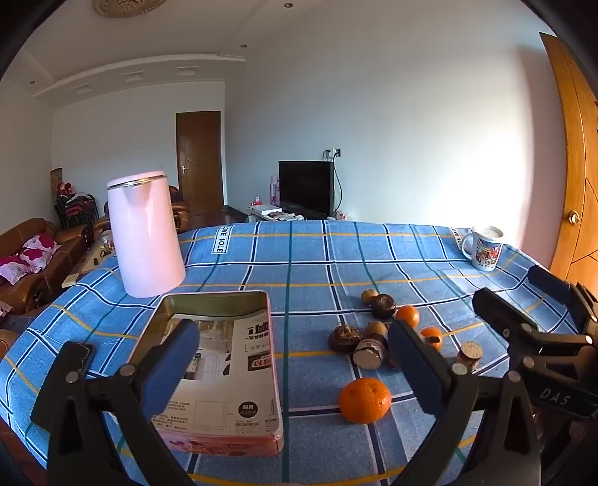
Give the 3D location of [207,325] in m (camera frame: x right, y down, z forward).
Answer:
(-0.119, 0.097, 0.293)

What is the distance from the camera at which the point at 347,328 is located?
10.09 inches

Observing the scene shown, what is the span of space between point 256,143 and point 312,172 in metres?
1.527

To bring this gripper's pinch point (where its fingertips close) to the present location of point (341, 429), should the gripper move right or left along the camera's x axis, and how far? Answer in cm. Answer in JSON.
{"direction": "right", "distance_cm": 4.4}

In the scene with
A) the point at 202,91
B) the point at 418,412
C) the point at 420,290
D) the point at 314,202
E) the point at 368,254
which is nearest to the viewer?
the point at 418,412

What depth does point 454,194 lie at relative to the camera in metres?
1.052

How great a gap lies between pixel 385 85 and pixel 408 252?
4.574ft

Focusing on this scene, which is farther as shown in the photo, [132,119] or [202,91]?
[202,91]

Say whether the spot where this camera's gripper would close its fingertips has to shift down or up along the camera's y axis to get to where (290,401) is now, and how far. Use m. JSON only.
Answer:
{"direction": "down", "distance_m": 0.108}

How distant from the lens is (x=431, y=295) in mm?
350

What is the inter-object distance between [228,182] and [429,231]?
4150mm

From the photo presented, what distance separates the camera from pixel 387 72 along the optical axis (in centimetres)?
109.2

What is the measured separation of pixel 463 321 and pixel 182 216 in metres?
3.347

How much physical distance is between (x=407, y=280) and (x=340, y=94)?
5.809ft

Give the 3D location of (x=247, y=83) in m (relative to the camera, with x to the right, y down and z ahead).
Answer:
(-0.693, -2.647, 2.721)

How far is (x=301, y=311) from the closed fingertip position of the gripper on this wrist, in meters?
0.203

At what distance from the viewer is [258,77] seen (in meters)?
2.442

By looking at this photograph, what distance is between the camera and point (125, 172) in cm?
302.3

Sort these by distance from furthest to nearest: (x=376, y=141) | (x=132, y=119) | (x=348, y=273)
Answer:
(x=132, y=119) > (x=376, y=141) > (x=348, y=273)

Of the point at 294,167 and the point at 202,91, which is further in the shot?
the point at 202,91

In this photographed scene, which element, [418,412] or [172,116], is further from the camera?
[172,116]

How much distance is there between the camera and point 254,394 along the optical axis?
19.6 cm

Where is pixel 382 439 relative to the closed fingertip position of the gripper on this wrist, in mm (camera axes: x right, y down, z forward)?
(80, 128, 12)

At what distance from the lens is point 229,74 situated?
3100mm

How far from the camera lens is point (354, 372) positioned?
222mm

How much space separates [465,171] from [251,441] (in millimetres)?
1440

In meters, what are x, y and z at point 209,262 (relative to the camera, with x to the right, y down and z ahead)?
(-0.180, 0.014, 0.471)
